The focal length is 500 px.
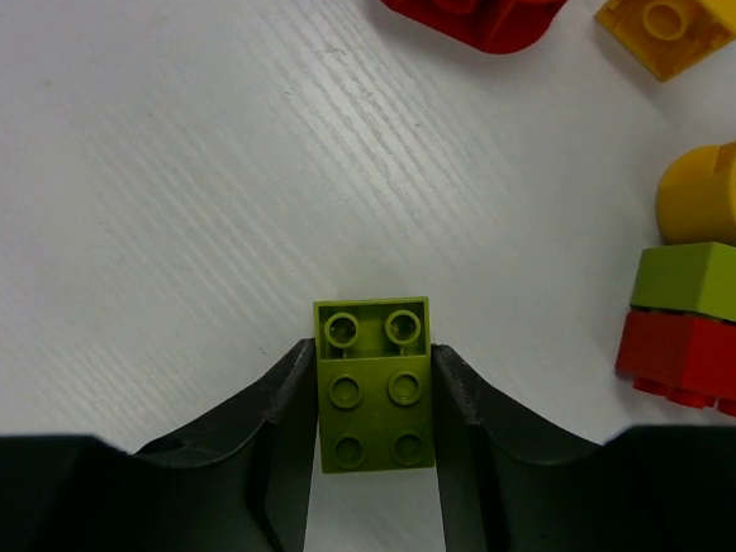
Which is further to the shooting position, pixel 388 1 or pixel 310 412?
pixel 388 1

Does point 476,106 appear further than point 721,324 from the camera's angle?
Yes

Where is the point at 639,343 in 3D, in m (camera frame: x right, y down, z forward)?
(0.081, 0.020, 0.146)

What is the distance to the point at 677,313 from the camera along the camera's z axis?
138mm

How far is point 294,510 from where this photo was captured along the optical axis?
103 millimetres

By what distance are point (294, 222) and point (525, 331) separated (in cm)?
7.9

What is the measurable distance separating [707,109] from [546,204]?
62 millimetres

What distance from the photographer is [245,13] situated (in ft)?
0.494

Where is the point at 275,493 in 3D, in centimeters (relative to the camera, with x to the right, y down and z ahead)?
(-1.6, 3.7, 8.5)

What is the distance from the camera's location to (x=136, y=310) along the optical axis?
0.149m

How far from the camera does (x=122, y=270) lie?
149 mm

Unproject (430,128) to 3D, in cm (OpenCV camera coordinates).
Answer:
(1.9, -4.5, 15.3)

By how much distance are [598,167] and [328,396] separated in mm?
109

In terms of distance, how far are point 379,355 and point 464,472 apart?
0.178ft

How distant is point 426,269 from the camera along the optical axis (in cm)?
15.4

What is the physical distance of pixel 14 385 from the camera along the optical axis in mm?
147

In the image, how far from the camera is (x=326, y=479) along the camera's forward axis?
0.152 m

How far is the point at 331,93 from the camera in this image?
0.498ft

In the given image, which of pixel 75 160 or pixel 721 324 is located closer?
pixel 721 324

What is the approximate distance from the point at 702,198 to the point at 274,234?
0.123 meters

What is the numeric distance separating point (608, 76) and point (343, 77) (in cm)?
8.3
